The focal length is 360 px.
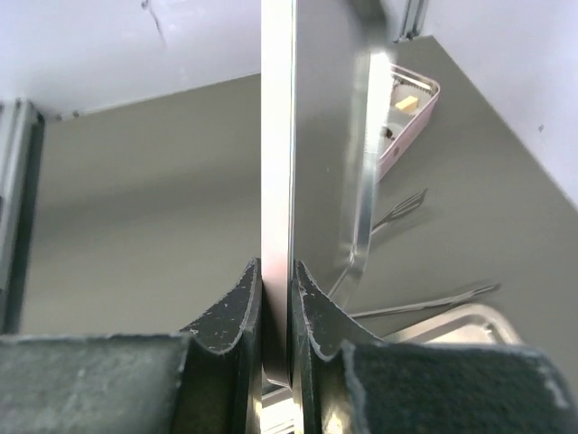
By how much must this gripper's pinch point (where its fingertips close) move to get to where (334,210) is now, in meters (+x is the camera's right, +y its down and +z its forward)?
(0.029, -0.026, 0.050)

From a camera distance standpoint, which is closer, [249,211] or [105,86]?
[249,211]

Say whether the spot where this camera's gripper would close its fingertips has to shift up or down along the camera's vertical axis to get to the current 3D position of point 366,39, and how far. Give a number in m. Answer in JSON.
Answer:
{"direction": "up", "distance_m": 0.129}

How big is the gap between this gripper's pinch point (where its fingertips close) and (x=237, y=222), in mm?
324

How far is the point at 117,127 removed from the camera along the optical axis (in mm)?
572

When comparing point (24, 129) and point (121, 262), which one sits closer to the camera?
point (121, 262)

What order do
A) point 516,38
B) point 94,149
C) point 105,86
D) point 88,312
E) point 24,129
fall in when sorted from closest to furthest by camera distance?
1. point 88,312
2. point 516,38
3. point 94,149
4. point 24,129
5. point 105,86

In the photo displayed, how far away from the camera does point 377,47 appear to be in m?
0.23

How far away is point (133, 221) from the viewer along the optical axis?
47.7 centimetres

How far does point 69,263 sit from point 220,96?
1.131 ft

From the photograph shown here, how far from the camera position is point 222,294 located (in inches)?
16.43

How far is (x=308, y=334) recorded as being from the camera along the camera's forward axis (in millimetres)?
74

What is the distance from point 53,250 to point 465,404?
0.54 meters

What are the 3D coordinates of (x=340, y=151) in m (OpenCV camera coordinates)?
(0.029, -0.038, 0.195)

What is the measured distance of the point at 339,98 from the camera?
0.594ft

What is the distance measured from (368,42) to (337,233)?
0.394ft

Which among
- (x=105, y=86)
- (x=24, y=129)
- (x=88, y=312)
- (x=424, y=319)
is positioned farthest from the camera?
(x=105, y=86)

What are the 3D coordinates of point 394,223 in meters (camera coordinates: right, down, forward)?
(0.135, 0.005, 0.453)

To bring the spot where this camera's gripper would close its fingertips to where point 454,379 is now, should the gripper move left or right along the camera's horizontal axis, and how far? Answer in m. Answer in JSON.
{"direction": "right", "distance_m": 0.018}

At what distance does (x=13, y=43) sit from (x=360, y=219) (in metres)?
0.63

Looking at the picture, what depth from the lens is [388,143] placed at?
1.566 ft

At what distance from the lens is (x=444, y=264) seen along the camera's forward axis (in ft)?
1.38

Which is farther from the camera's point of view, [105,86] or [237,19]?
[105,86]

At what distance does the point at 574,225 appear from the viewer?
43.7cm

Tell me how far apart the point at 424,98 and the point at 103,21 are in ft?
1.68

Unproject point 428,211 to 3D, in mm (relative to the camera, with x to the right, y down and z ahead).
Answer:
(182, -12, 460)

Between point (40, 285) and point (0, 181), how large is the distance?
20.3 centimetres
